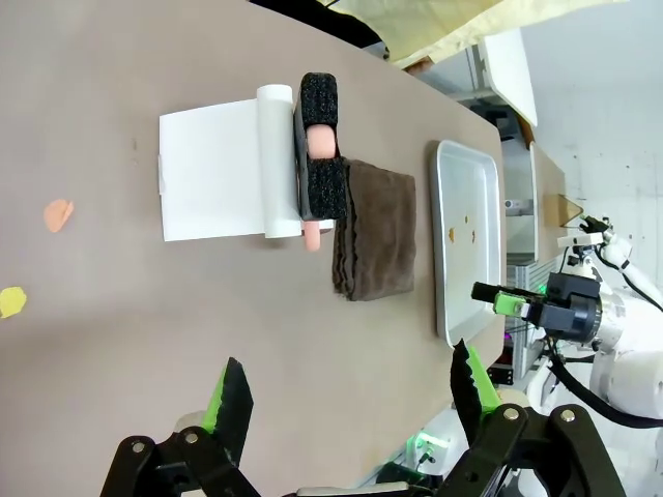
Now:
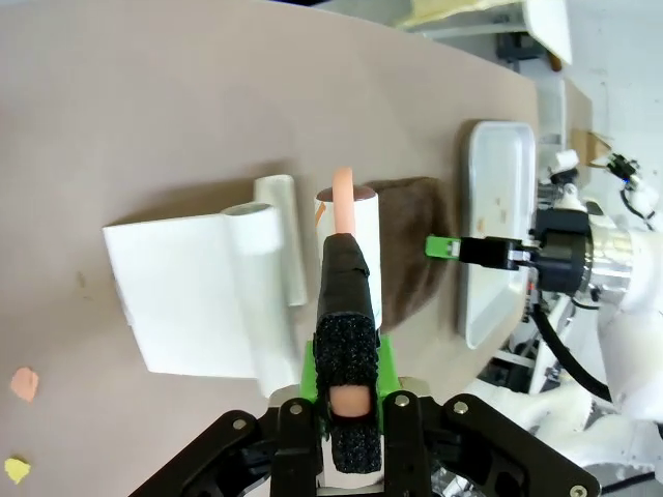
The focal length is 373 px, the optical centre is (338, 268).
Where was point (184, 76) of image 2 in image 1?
[229, 43]
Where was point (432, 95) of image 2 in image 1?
[402, 109]
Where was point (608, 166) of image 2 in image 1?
[581, 226]
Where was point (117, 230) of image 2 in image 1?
[170, 116]
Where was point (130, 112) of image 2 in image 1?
[192, 52]
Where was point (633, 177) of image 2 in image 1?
[606, 233]
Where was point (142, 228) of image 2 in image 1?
[191, 113]
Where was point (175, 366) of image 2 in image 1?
[190, 230]
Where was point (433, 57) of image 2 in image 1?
[403, 82]
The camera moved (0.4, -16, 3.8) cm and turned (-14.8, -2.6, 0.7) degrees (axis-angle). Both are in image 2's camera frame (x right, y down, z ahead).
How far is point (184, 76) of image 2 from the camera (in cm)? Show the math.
In image 1: (229, 43)
Lens distortion: too large to triangulate
Depth: about 20.3 cm
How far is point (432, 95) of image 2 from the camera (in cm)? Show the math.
In image 1: (402, 109)
Lens distortion: too large to triangulate
Depth: about 40.2 cm
